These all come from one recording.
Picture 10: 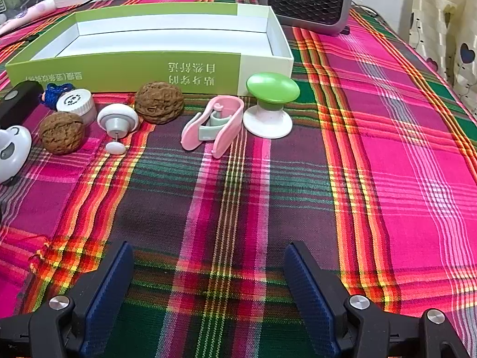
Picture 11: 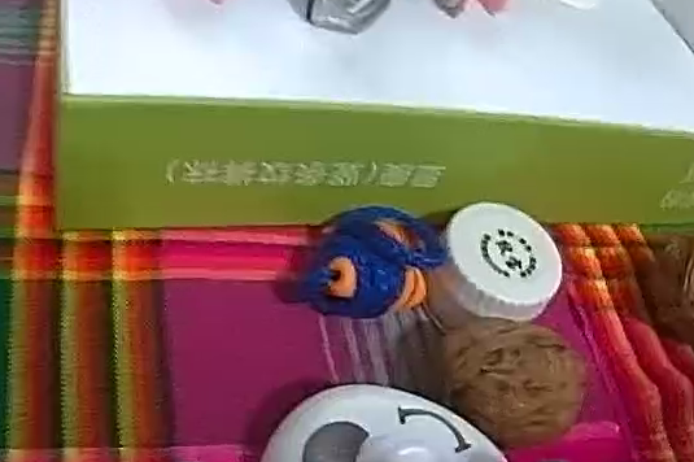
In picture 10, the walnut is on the left.
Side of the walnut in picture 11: right.
